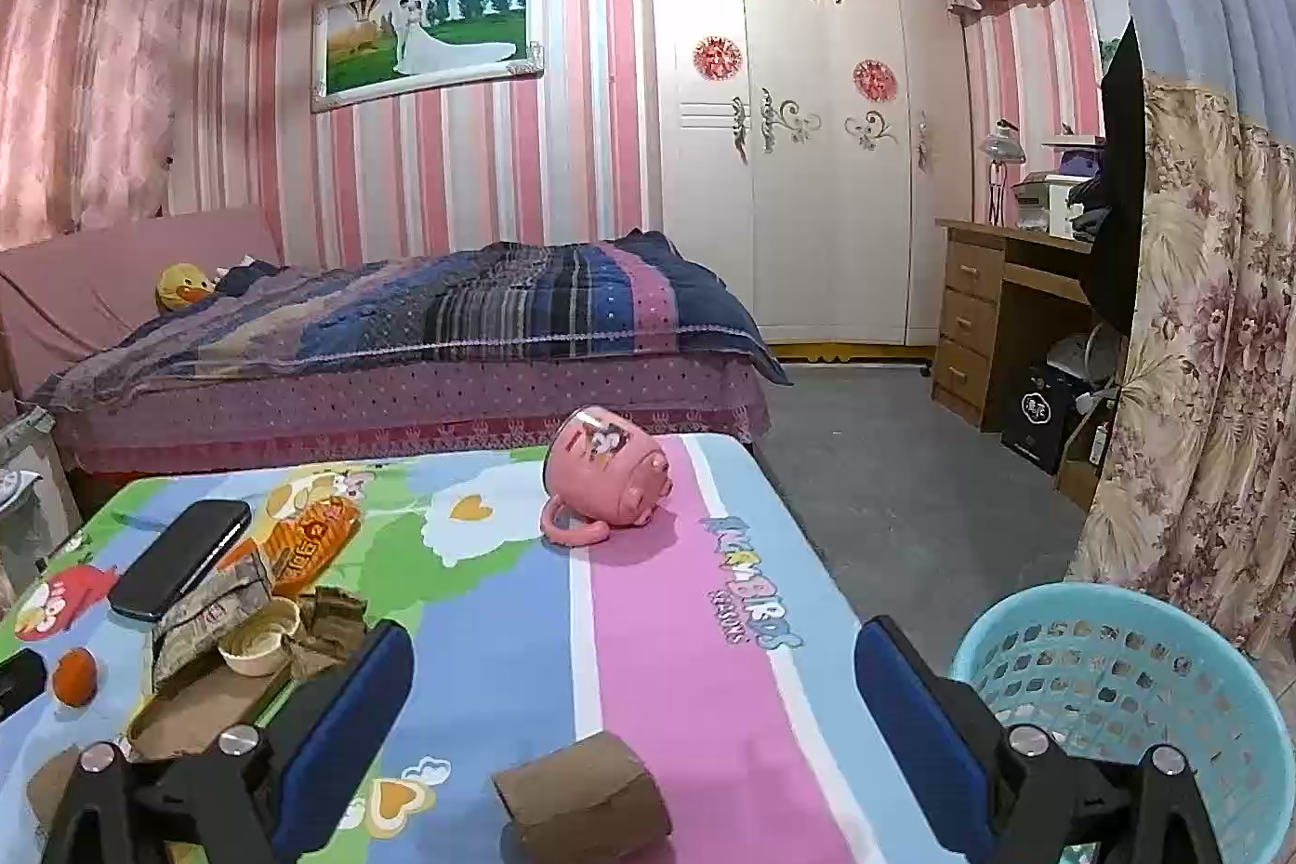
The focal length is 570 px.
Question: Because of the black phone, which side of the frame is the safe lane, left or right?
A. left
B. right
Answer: B. right

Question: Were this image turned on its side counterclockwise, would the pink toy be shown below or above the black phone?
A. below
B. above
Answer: B. above

